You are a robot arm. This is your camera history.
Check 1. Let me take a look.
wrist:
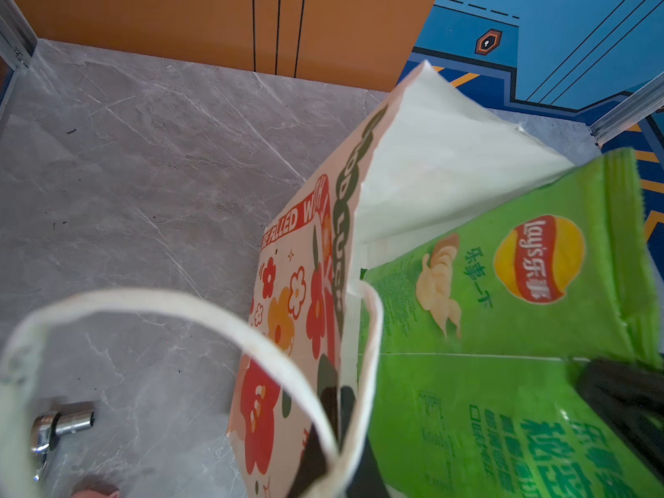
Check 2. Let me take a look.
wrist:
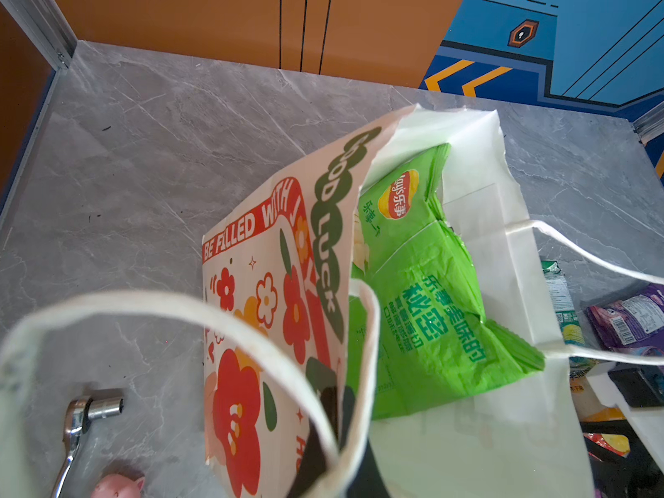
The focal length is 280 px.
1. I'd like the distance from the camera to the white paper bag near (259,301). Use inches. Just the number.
6
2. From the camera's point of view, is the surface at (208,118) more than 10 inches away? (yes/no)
Yes
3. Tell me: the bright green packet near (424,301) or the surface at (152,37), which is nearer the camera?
bright green packet near (424,301)
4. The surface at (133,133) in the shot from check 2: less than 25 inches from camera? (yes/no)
Yes
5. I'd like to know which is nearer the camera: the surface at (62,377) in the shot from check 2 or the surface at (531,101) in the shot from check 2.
surface at (62,377) in the shot from check 2
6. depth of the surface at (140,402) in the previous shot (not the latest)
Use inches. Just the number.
12
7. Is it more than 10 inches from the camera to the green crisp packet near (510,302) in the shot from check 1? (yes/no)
No
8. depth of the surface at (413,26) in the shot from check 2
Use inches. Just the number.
18
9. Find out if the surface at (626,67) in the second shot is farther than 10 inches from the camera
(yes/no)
Yes
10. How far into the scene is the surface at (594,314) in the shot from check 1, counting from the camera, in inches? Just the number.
4
